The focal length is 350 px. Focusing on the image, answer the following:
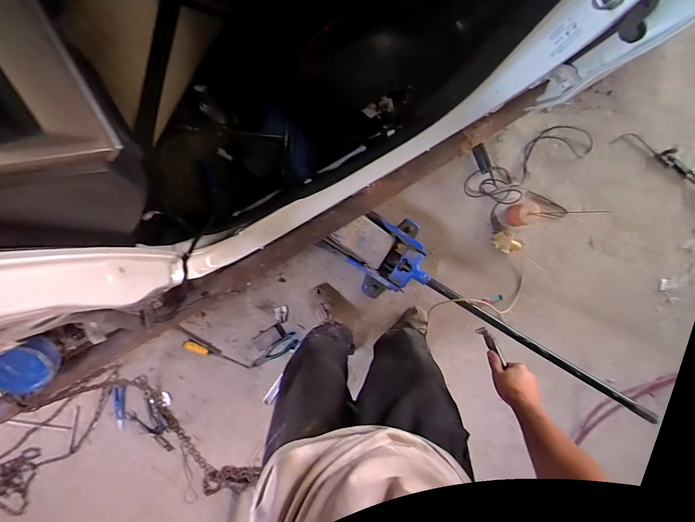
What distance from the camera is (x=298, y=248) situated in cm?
100.8

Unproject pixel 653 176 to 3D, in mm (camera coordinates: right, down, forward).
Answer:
(1133, -311, 1307)

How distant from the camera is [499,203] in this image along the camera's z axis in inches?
51.46

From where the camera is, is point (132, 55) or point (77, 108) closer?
point (77, 108)

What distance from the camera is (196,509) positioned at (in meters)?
1.386

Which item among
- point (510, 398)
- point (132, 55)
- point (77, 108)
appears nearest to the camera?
point (77, 108)

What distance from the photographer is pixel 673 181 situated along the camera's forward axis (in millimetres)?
1246

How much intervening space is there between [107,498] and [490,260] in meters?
1.773

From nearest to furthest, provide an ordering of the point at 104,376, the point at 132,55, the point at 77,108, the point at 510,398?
the point at 77,108, the point at 510,398, the point at 132,55, the point at 104,376

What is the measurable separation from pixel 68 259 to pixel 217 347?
0.944m

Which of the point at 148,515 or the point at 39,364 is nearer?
the point at 39,364

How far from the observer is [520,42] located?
726 millimetres

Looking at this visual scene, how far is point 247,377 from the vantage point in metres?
1.396

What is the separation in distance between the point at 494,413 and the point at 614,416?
402 mm

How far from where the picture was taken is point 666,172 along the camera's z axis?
1276mm

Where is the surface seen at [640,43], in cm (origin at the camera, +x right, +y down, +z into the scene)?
(56.7, -42.0, 68.2)

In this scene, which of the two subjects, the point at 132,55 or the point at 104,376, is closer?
the point at 132,55

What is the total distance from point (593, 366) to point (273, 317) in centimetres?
127.5

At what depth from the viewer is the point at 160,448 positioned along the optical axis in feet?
4.492

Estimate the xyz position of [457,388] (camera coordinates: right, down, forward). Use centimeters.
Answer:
(45.9, 53.0, 146.9)

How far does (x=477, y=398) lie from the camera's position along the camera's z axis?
142.4 cm

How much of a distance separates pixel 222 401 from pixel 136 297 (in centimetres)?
91.1

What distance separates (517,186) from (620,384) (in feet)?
3.039
